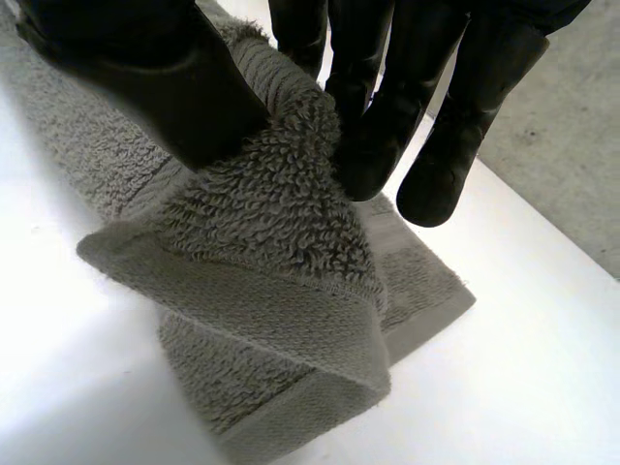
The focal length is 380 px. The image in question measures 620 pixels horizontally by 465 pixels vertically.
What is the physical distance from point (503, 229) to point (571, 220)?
0.18 m

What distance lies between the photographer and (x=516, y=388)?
0.26 m

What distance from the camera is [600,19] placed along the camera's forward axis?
0.48 metres

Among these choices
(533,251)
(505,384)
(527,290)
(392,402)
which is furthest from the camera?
(533,251)

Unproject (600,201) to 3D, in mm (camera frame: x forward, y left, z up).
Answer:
(530, -412, 40)

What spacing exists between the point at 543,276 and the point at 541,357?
5.79 inches

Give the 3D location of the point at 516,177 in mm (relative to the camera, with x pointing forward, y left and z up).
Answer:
(589, -326, 80)

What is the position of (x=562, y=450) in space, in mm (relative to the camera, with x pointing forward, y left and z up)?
(241, -163, -141)

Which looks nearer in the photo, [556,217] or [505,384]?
[505,384]

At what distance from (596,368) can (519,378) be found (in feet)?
0.39

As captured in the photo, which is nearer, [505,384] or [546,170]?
[505,384]

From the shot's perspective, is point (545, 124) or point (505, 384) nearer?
point (505, 384)

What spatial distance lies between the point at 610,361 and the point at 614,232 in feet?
0.85

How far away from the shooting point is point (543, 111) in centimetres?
54.6

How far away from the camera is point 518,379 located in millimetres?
268

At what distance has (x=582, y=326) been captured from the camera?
1.230ft

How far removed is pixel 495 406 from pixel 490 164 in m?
0.46

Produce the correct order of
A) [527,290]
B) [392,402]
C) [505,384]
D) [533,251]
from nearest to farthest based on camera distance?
[392,402], [505,384], [527,290], [533,251]

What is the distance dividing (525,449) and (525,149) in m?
0.47

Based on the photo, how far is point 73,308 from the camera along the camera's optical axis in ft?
0.57

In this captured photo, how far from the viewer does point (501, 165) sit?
598 millimetres

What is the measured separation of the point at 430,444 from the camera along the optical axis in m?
0.20

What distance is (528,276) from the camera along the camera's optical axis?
395 mm
